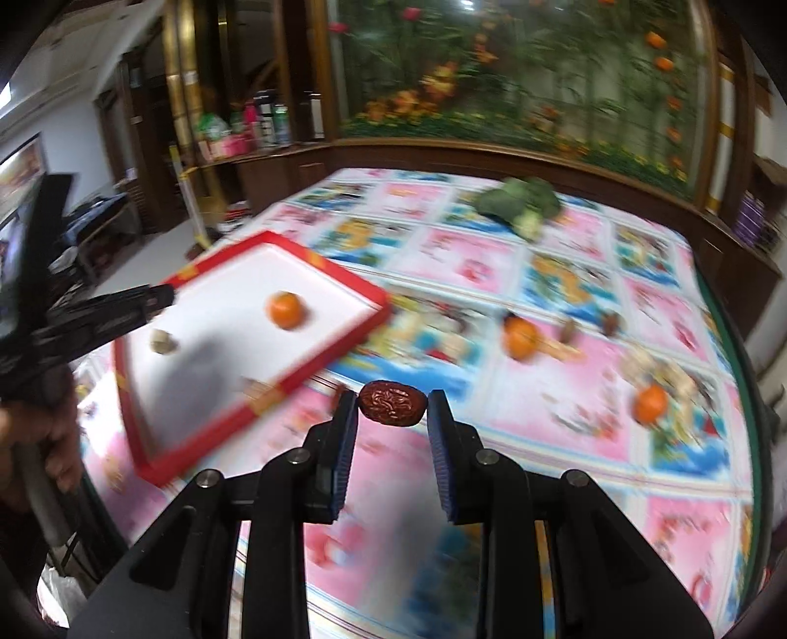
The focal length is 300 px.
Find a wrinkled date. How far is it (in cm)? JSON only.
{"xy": [386, 402], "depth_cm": 12.1}
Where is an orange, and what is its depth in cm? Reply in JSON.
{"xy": [285, 309], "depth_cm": 26.1}
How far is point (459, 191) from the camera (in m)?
0.500
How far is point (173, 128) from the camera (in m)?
2.336
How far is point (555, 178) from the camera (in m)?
0.963
